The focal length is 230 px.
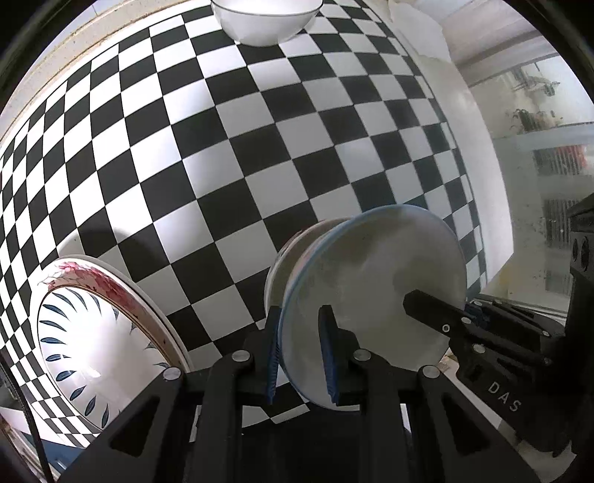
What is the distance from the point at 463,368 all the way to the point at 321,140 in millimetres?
201

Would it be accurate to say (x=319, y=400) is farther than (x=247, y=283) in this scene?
No

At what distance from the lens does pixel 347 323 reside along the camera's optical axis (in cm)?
14.7

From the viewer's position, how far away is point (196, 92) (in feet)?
0.513

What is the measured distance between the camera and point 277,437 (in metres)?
0.208

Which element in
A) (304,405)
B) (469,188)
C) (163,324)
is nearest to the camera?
(163,324)

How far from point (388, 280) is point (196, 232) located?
0.493ft

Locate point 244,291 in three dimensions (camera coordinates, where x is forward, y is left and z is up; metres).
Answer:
(0.187, 0.046, -0.033)

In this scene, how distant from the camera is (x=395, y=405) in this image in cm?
5.1

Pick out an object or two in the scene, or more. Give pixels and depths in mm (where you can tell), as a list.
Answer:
- pink-flowered plate (84, 272)
- leaf-patterned plate (88, 341)
- white bowl (264, 20)
- blue-rimmed plate (374, 282): 144 mm

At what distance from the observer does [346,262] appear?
0.139 meters

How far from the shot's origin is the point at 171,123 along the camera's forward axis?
0.155 m

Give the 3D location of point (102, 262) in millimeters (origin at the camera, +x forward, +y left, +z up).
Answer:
(122, 146, -7)

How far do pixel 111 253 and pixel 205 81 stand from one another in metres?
0.180

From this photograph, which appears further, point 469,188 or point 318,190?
point 469,188

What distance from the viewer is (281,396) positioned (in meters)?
0.205

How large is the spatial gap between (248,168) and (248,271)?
8.6cm

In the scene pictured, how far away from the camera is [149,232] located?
0.162m
